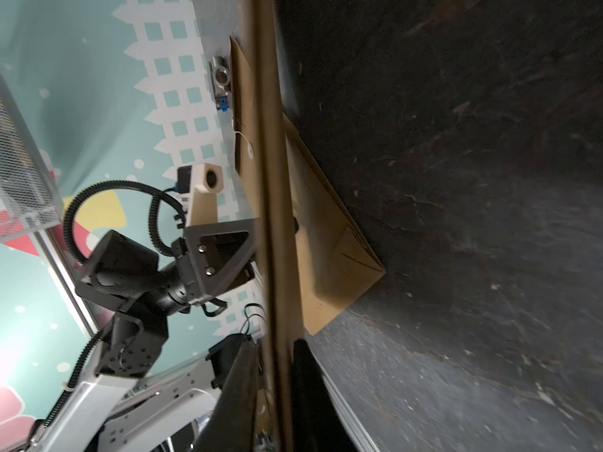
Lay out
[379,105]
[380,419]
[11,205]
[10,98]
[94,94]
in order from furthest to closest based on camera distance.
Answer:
[94,94], [11,205], [10,98], [380,419], [379,105]

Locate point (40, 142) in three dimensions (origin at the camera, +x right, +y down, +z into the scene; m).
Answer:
(-0.514, -0.154, 0.438)

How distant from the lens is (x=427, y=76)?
0.422 feet

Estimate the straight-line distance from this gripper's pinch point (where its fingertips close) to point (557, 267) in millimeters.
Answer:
114

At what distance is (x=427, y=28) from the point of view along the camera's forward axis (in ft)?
0.400

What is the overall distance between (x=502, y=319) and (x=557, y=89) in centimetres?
9.5

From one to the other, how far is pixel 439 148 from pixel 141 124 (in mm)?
596

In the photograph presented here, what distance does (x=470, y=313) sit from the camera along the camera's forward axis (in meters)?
0.148

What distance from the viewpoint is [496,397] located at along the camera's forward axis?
15.1cm

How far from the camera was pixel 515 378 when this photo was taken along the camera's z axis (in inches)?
5.45

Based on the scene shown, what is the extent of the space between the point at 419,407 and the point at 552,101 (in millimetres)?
207

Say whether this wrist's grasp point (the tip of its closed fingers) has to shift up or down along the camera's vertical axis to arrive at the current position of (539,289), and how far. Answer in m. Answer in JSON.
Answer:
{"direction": "up", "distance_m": 0.024}

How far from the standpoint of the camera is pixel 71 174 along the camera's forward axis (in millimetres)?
478

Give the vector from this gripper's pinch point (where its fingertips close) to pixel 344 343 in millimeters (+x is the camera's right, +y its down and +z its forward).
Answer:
(57, 77, 204)

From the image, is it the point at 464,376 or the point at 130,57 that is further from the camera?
the point at 130,57

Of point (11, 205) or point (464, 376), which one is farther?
point (11, 205)

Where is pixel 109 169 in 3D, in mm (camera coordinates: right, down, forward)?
(-425, -116, 510)

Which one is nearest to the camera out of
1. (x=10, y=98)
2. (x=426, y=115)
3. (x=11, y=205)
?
(x=426, y=115)

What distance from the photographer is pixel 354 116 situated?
0.587 ft

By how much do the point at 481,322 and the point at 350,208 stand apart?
0.107m

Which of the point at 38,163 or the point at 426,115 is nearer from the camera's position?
the point at 426,115

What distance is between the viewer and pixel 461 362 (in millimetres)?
165

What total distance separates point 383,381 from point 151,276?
0.260 meters

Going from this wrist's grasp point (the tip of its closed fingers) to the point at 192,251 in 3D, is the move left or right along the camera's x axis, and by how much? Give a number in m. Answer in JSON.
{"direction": "left", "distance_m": 0.089}

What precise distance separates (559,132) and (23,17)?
2.343ft

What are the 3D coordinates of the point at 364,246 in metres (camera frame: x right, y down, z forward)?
(0.049, 0.015, 0.209)

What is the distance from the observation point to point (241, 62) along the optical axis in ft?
1.053
